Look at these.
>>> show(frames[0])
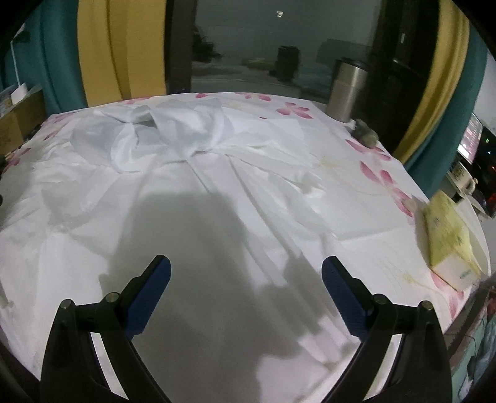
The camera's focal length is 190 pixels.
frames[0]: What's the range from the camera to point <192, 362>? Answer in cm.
~8.3 cm
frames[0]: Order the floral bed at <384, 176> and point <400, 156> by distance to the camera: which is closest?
the floral bed at <384, 176>
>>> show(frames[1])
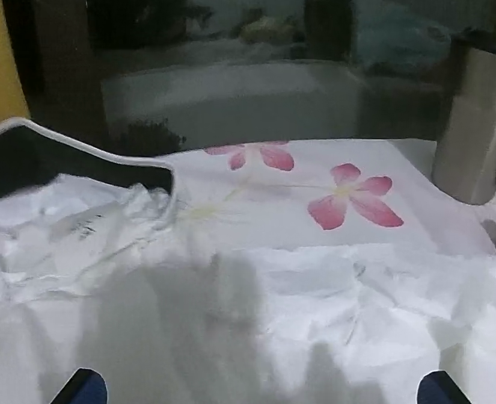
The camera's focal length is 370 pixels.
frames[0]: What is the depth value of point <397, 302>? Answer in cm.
~11.1 cm
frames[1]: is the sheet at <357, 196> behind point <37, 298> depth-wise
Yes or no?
yes
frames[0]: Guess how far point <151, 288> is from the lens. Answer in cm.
~8.1 cm
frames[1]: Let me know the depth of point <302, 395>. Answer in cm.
~16.3 cm
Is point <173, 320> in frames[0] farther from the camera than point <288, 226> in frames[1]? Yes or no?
no
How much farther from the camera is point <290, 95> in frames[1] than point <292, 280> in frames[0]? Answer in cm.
46.7 cm
